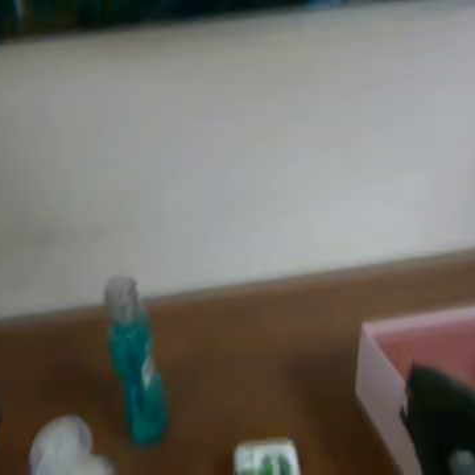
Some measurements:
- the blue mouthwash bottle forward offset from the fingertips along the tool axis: 9.4 inches
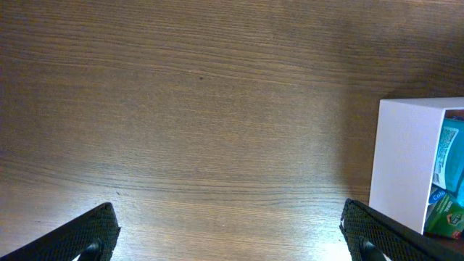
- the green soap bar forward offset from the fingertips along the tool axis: 5.9 inches
